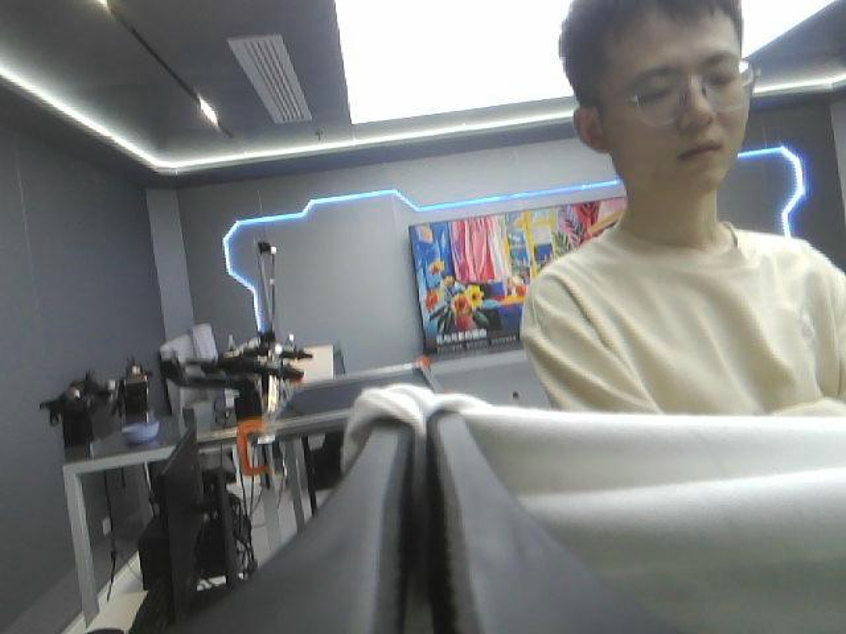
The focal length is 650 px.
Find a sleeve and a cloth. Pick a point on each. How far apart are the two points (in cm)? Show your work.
Sleeve: pixel (583, 375), depth ~ 68.4 cm
Cloth: pixel (639, 324), depth ~ 73.6 cm
Offset across the image ~ 9.1 cm
Depth offset = 73.6 - 68.4 = 5.2 cm
Distance = sqrt(offset across the image**2 + depth offset**2) = sqrt(9.1**2 + 5.2**2) = 10.5 cm
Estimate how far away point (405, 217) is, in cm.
518.8
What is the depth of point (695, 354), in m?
0.732
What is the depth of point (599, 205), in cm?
549.9
